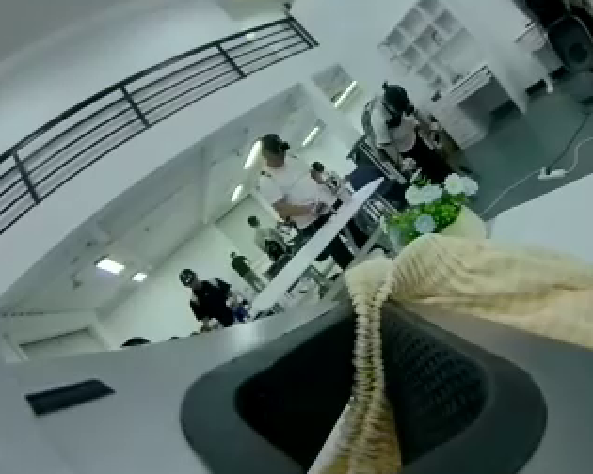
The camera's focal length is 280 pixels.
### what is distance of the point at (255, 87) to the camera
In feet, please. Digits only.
12.0

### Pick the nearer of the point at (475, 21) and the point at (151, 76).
point at (475, 21)

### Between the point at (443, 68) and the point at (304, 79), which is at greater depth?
point at (304, 79)

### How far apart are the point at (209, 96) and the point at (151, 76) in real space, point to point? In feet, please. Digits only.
3.1

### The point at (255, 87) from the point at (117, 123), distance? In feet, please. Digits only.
6.1

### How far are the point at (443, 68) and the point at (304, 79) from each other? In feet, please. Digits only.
6.9

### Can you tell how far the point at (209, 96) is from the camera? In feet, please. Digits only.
11.4

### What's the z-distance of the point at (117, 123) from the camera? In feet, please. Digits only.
10.7

